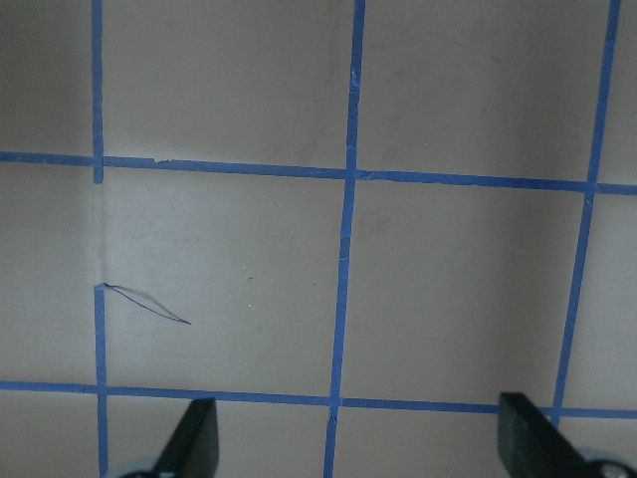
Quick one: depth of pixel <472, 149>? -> 45.1 cm
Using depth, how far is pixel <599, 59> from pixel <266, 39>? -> 31.7 cm
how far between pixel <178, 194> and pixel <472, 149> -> 29.1 cm
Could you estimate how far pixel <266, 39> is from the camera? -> 43.4 cm
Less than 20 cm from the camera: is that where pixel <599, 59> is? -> no
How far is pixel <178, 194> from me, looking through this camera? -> 45.7 cm
